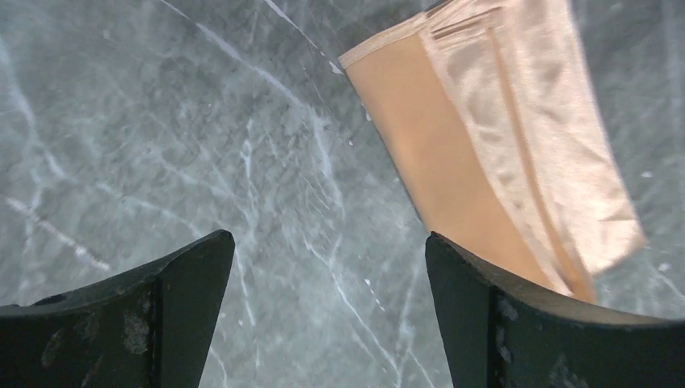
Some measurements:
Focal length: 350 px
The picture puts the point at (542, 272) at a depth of 28.6 centimeters.
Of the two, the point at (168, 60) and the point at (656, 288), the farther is the point at (656, 288).
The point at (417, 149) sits 25.2 centimeters from the camera.
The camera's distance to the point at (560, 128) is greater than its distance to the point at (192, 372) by 14.6 centimeters.
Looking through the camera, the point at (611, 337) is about 4.7 centimeters away.
